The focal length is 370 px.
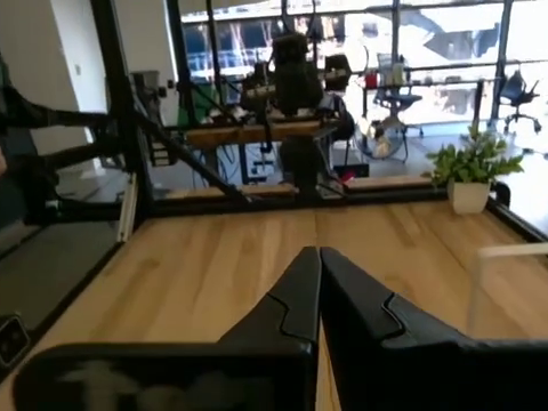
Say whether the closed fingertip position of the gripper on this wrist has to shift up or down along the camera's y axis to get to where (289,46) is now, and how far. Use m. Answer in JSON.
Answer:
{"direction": "up", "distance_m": 0.286}

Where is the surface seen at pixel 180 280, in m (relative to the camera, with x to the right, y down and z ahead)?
(-0.145, 0.117, 0.592)

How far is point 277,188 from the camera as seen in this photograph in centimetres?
91.4

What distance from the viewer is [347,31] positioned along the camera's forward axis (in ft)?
14.676

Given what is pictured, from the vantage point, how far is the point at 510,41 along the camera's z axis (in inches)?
166.35

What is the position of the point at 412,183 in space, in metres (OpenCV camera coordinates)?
(0.327, -0.053, 0.861)

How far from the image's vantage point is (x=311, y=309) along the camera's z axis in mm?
68

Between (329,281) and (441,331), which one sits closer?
(441,331)

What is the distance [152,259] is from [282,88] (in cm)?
36.8

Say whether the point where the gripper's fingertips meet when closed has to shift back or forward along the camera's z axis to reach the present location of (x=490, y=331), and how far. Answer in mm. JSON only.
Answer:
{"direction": "forward", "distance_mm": 312}

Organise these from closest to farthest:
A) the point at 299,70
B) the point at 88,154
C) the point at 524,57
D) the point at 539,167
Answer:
the point at 299,70
the point at 88,154
the point at 539,167
the point at 524,57

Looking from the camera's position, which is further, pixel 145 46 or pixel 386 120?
pixel 386 120

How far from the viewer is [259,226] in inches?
29.70

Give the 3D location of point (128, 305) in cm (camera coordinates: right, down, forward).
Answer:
(-20.6, 14.2, 53.8)

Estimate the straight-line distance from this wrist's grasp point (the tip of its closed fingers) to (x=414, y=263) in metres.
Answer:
0.517

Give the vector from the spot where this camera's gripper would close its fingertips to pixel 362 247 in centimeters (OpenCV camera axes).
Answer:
(13.8, 5.4, 53.1)

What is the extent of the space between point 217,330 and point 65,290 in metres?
0.279

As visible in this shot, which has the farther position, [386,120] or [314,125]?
[386,120]

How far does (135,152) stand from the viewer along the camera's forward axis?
2.622 feet

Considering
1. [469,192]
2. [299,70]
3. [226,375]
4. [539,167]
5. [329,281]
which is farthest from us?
[539,167]

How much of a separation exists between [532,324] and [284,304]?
482mm

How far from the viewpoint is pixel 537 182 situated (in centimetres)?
312.8

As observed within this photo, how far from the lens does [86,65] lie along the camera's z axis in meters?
3.652

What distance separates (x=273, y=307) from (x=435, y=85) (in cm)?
501.5

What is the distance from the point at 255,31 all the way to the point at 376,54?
4.926 feet

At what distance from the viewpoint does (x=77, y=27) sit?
11.611ft

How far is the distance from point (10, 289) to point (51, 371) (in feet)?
9.162
